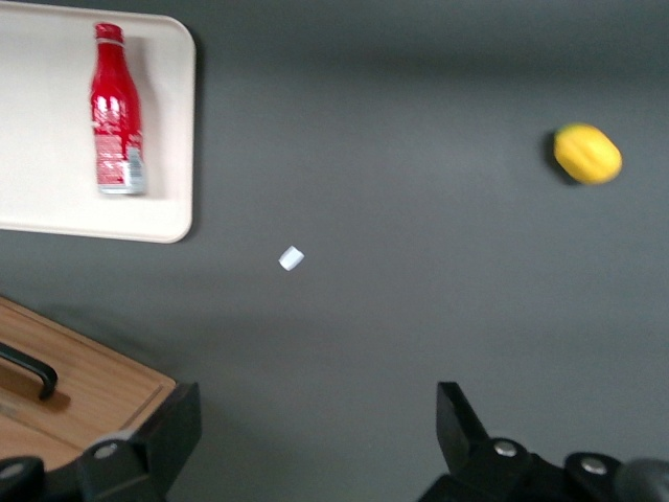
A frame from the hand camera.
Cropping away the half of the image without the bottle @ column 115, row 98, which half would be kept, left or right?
left
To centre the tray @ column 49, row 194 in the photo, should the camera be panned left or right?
left
